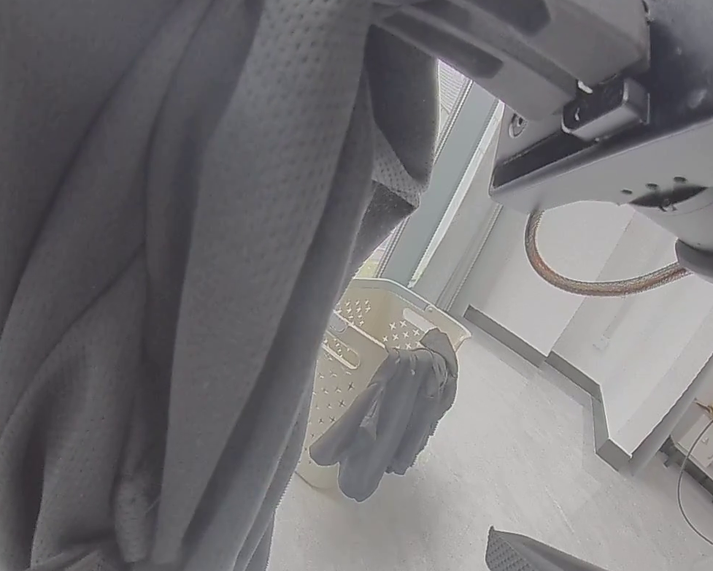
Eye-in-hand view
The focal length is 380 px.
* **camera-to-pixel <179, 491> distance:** 2.5 inches
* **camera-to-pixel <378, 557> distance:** 23.3 inches
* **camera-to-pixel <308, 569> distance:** 20.1 inches
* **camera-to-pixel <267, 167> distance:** 2.2 inches
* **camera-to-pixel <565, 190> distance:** 4.0 inches
